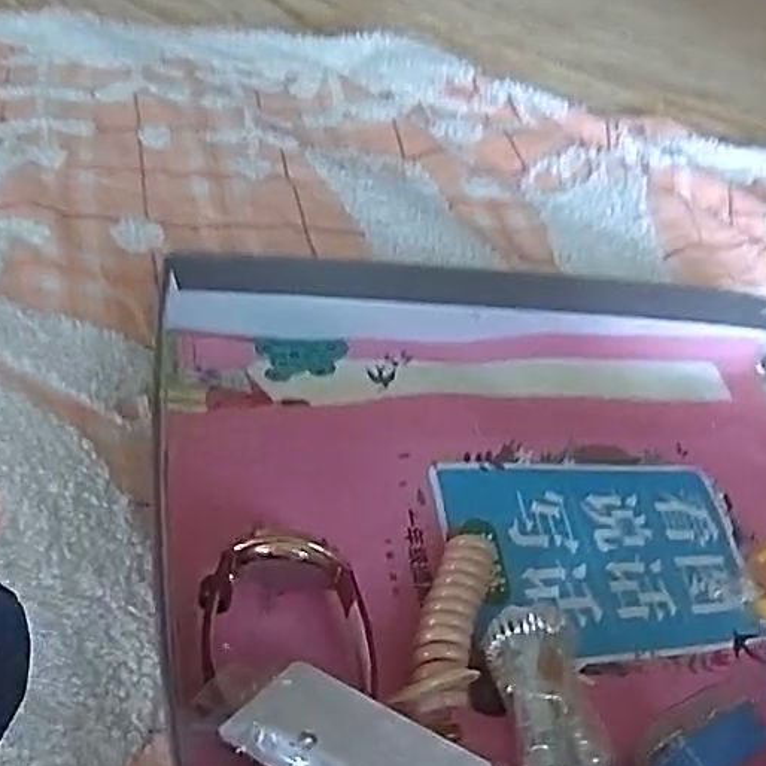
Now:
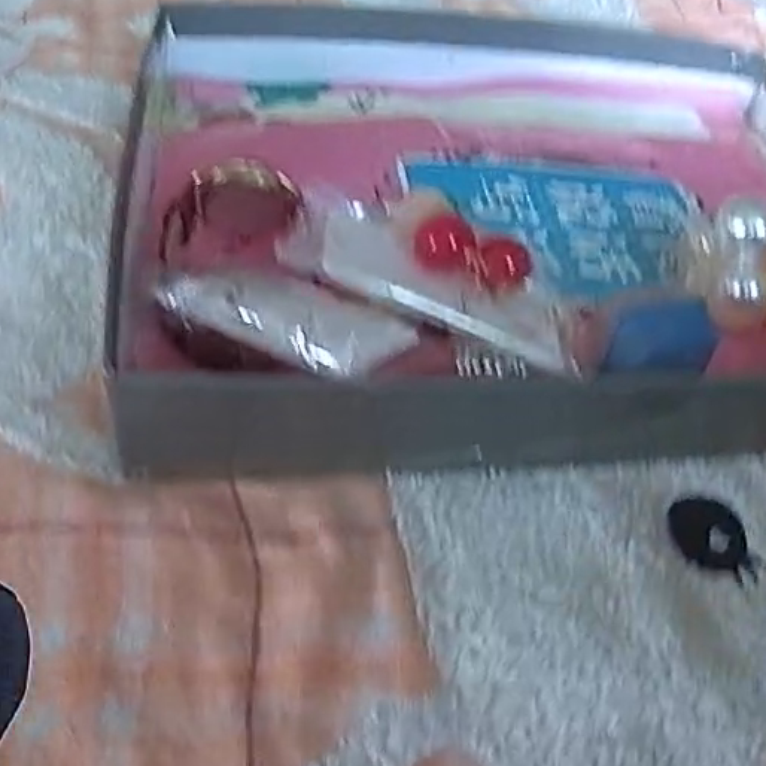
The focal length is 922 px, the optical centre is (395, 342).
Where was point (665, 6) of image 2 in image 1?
[679, 219]
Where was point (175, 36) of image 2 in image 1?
[179, 288]
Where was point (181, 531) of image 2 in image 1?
out of view
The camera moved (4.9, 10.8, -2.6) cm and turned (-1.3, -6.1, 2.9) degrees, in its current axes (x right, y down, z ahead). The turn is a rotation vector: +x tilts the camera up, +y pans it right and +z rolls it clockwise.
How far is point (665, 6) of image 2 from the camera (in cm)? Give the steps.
In image 1: (679, 219)
Lens distortion: too large to triangulate
Depth: about 49.6 cm
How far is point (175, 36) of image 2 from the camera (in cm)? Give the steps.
In image 1: (179, 288)
Lens distortion: too large to triangulate
Depth: about 37.6 cm
